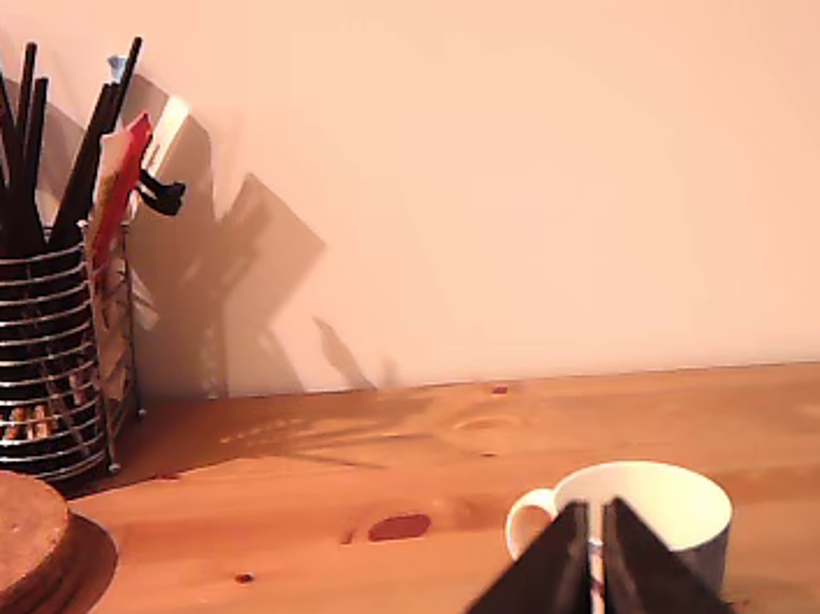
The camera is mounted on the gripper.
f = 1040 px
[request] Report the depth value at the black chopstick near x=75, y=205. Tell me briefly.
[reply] I'd say 584 mm.
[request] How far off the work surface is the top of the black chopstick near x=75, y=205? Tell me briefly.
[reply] Its top is 222 mm up.
